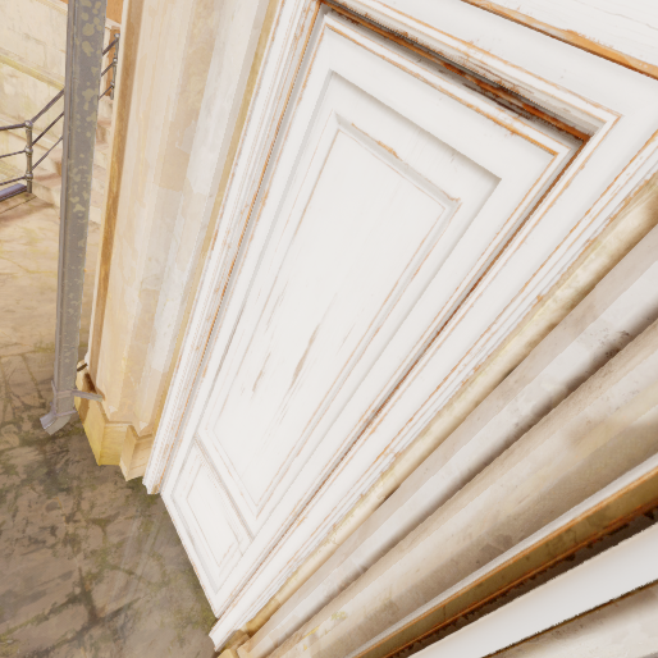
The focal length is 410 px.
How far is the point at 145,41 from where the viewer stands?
1.95 metres

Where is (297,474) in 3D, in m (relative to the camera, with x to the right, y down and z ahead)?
(-0.17, 0.76, 2.13)

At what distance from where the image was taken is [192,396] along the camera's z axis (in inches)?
112

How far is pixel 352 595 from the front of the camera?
1.49m

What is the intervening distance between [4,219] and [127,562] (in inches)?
190

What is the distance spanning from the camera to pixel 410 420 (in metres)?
1.41

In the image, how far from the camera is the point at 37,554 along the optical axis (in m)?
2.88

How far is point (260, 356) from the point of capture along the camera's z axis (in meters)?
2.27

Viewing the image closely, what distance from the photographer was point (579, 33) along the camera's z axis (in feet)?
3.15

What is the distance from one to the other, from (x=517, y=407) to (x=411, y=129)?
3.18 feet

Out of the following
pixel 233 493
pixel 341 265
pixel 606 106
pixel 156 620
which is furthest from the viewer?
pixel 156 620

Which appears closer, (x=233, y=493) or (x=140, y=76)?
(x=140, y=76)

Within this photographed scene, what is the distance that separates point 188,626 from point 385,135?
11.3ft

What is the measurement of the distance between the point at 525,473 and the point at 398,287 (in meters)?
0.80

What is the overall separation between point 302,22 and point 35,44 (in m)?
7.93

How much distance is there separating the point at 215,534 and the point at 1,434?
2059mm

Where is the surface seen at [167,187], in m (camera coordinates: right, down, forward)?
(-0.86, -0.75, 2.17)

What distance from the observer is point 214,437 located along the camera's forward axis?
278cm

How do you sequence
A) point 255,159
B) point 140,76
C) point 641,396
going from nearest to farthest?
point 641,396 < point 255,159 < point 140,76

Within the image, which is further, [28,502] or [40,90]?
[40,90]

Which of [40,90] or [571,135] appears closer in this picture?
[571,135]

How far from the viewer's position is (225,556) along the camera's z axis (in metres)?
2.91

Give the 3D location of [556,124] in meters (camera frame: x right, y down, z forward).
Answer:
(0.57, -0.51, 1.06)
